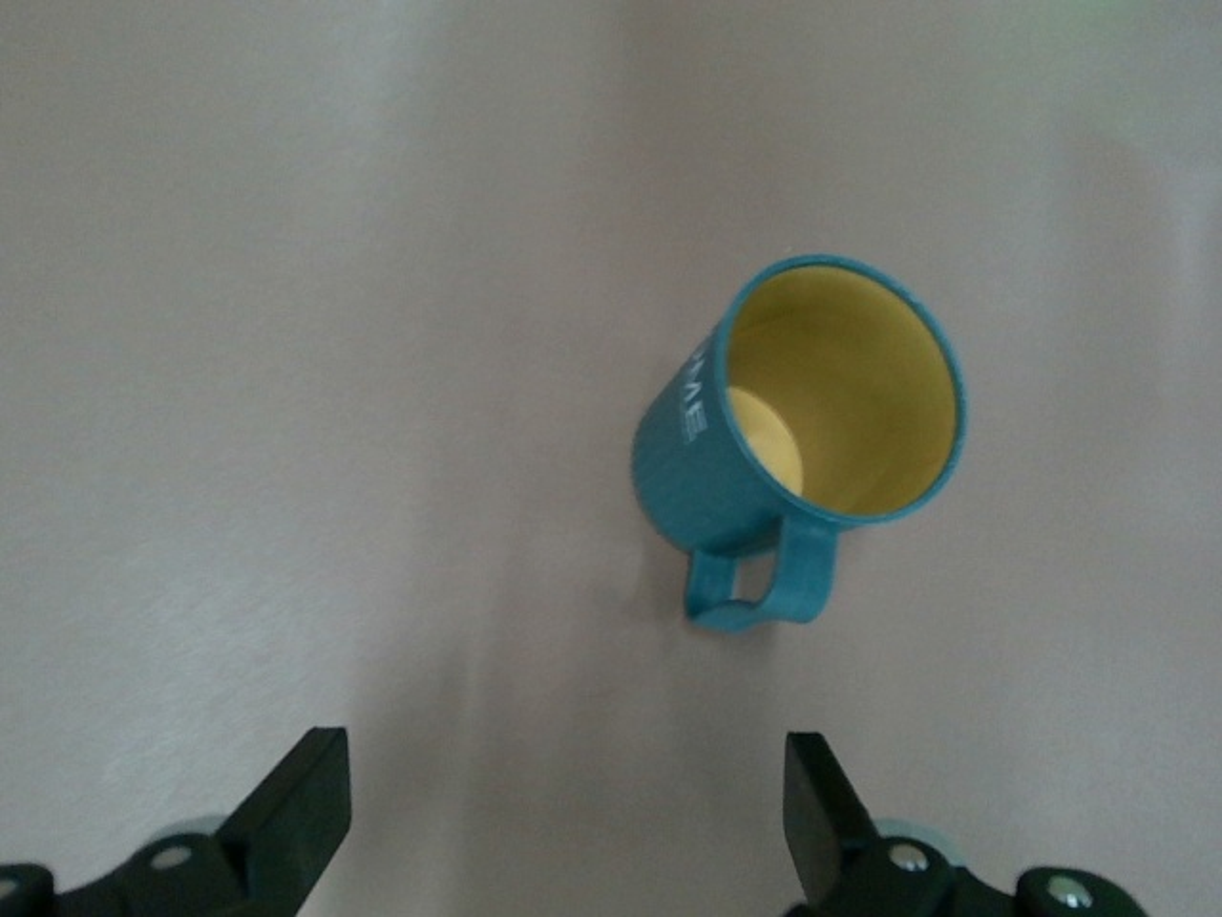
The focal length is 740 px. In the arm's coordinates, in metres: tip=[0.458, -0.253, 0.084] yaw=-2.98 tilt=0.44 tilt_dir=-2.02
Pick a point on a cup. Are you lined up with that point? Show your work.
Cup: pixel (808, 425)
Going straight down, the gripper lands at: (519, 721)
Error right in the picture ≈ 0.103 m
Error up in the picture ≈ 0.104 m
Picture right, in the arm's axes = (cos(yaw), sin(yaw)) = (cos(-2.98), sin(-2.98)) = (-0.987, -0.161)
Picture up, in the arm's axes = (-sin(yaw), cos(yaw)) = (0.161, -0.987)
Move = error right × picture right + error up × picture up = 0.103 × (-0.987, -0.161) + 0.104 × (0.161, -0.987) = (-0.085, -0.119) m
New position = tip + move = (0.458, -0.253) + (-0.085, -0.119) = (0.373, -0.372) m
Length of the move = √((-0.085)² + (-0.119)²) = 0.146 m
Lined up (within 0.02 m)? 0.146 ≥ 0.02, so no
